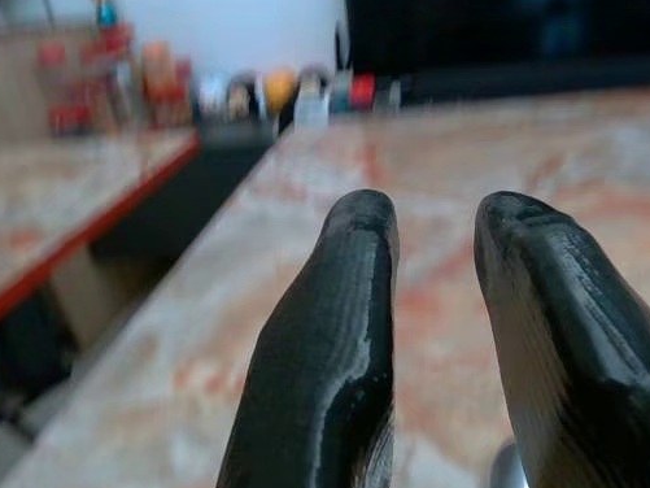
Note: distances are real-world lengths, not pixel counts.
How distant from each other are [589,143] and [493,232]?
555 mm

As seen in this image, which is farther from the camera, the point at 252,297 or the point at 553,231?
the point at 252,297

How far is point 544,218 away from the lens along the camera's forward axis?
0.078 meters

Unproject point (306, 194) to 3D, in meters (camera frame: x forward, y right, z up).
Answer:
(0.542, -0.019, 0.052)

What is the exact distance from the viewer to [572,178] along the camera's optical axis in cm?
47.9

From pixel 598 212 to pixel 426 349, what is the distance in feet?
0.720

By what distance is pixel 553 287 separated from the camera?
0.211ft

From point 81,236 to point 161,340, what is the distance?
0.867ft

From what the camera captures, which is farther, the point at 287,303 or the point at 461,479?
the point at 461,479

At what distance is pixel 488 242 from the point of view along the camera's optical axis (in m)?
0.090

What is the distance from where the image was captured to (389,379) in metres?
0.061

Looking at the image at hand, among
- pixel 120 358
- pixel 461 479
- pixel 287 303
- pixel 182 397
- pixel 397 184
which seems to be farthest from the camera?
pixel 397 184

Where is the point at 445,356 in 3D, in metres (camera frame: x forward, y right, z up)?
(0.294, 0.068, -0.063)

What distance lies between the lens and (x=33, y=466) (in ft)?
0.902

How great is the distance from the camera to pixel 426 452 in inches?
9.46

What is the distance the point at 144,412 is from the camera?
295 mm

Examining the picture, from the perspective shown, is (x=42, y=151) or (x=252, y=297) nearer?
(x=252, y=297)

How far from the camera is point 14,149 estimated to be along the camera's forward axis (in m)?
0.926

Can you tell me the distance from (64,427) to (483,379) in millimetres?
229

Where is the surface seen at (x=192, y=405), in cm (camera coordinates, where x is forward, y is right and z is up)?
(29.4, -7.2, -8.8)

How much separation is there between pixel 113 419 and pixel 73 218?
347mm

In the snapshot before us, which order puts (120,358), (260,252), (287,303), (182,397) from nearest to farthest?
1. (287,303)
2. (182,397)
3. (120,358)
4. (260,252)

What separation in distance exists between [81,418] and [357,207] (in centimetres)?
27.4
